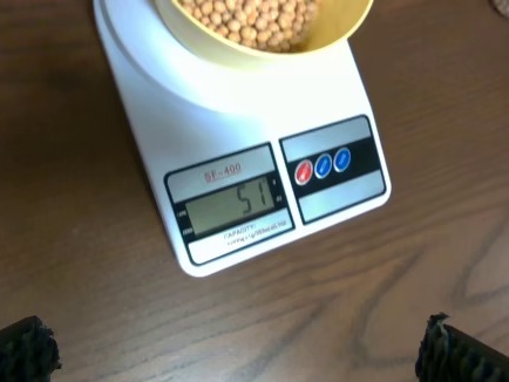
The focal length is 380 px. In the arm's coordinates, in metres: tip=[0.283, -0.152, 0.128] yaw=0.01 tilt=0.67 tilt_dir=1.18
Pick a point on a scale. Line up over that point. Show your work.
Scale: at (237, 176)
Going straight down, the gripper lands at: (170, 301)
Gap right in the image ≈ 0.033 m
Gap up in the image ≈ 0.073 m
Image right, in the arm's axes = (cos(yaw), sin(yaw)) = (cos(0.01), sin(0.01)) = (1.000, 0.010)
Image up, in the arm's axes = (-sin(yaw), cos(yaw)) = (-0.010, 1.000)
Move = gap right * image right + gap up * image up = 0.033 * (1.000, 0.010) + 0.073 * (-0.010, 1.000) = (0.032, 0.073) m
New position = tip + move = (0.283, -0.152) + (0.032, 0.073) = (0.315, -0.079) m
Distance to move = sqrt(0.032^2 + 0.073^2) = 0.080 m
Lined up already (within 0.02 m)? 0.080 >= 0.02, so no
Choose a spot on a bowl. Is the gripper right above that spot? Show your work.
Bowl: at (266, 27)
Going straight down, the gripper lands at: (170, 301)
Gap right in the image ≈ 0.039 m
Gap up in the image ≈ 0.148 m
Image right, in the arm's axes = (cos(yaw), sin(yaw)) = (cos(0.01), sin(0.01)) = (1.000, 0.010)
Image up, in the arm's axes = (-sin(yaw), cos(yaw)) = (-0.010, 1.000)
Move = gap right * image right + gap up * image up = 0.039 * (1.000, 0.010) + 0.148 * (-0.010, 1.000) = (0.038, 0.148) m
New position = tip + move = (0.283, -0.152) + (0.038, 0.148) = (0.321, -0.004) m
Distance to move = sqrt(0.038^2 + 0.148^2) = 0.153 m
Lined up (within 0.02 m)? 0.153 >= 0.02, so no
